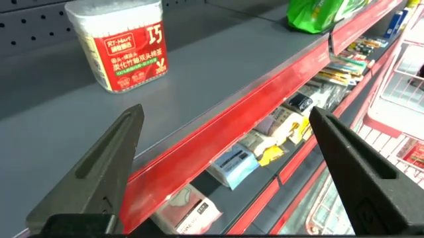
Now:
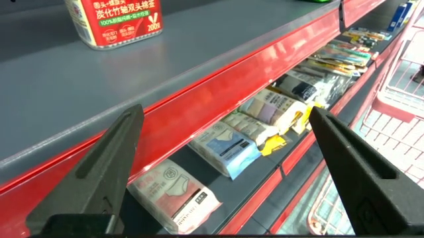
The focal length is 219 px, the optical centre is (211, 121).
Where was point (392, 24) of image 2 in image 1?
[388, 31]
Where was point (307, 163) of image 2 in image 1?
[305, 169]
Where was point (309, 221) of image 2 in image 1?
[307, 225]
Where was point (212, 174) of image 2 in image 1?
[213, 184]
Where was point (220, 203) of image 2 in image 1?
[220, 213]
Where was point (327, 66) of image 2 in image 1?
[324, 75]
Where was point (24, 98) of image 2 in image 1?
[56, 146]
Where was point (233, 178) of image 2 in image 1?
[233, 188]
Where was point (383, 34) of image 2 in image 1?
[379, 41]
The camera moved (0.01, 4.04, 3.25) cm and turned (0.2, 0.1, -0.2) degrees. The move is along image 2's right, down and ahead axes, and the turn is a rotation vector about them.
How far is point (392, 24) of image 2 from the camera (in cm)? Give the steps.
Same point in image 1: (388, 31)
Lens distortion: small
Corrected for the turn = (388, 31) rotated by (-0.2, -0.1, 0.2) degrees = (387, 33)
Disparity in y = 33 - 24 = 9 px, too small to triangulate
Depth by eye ≈ 134.4 cm
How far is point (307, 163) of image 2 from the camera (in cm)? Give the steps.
Same point in image 1: (305, 169)
Lens distortion: small
Corrected for the turn = (305, 169) rotated by (-0.2, -0.1, 0.2) degrees = (304, 170)
Disparity in y = 170 - 163 = 7 px, too small to triangulate
Depth by eye ≈ 109.3 cm
